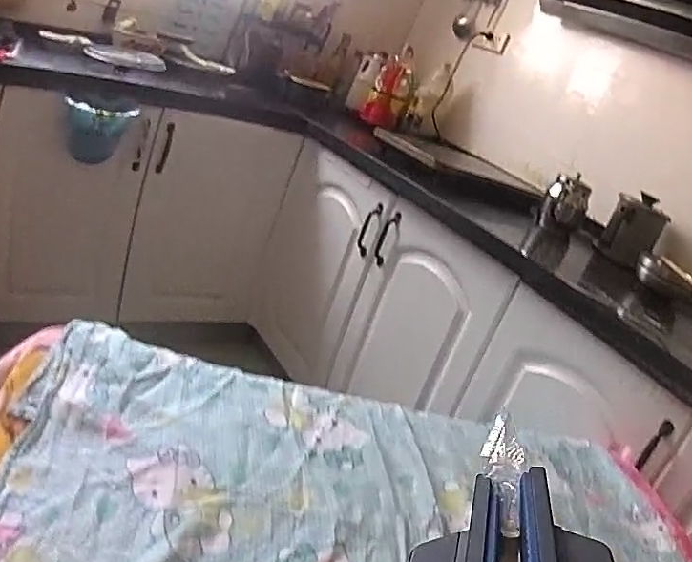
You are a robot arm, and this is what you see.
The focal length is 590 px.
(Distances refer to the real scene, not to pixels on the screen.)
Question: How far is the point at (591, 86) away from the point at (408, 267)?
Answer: My estimate is 31.7 inches.

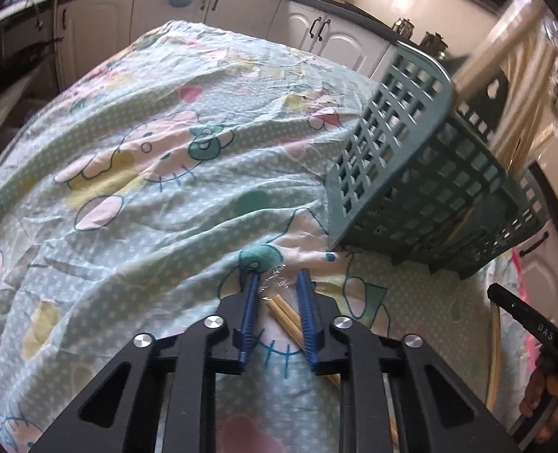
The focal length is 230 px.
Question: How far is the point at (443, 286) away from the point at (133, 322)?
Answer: My estimate is 8.9 inches.

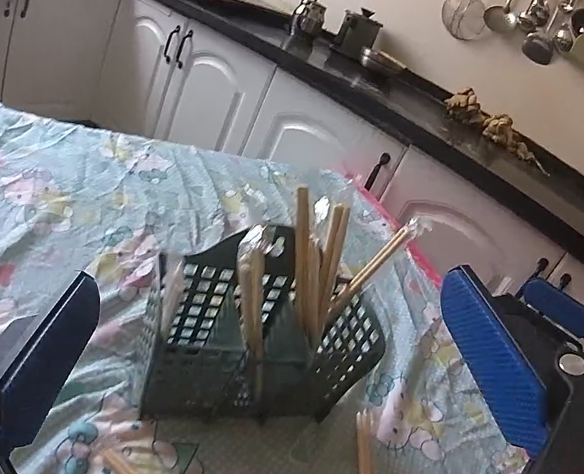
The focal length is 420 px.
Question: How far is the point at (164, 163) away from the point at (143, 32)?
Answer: My estimate is 35.6 inches.

